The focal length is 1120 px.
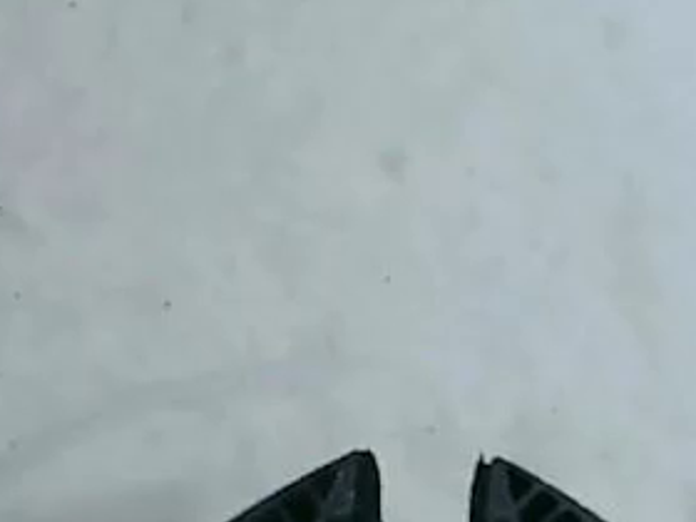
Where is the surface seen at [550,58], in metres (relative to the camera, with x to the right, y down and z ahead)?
(0.054, -0.054, 0.298)

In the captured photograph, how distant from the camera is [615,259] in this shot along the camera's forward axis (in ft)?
0.88

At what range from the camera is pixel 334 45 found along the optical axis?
29.1 cm

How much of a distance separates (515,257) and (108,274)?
9.3cm

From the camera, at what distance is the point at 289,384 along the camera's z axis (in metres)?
0.24

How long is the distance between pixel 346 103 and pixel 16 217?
83 mm

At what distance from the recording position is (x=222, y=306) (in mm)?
250

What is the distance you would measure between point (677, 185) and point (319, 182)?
0.09 metres

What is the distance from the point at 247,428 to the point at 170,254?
4.6 centimetres

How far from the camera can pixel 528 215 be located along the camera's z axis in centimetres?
27.1

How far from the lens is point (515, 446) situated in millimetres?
241

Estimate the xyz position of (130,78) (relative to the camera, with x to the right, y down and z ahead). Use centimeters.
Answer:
(-5.2, -4.4, 28.1)

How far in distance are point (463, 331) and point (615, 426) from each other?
0.04 m

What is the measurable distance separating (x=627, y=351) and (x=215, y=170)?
0.11 meters

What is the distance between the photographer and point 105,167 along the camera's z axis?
0.27 m

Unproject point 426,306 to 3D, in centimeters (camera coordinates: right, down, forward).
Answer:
(1.8, 1.1, 25.5)

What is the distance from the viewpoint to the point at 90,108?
0.28 metres

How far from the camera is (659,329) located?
0.26 meters
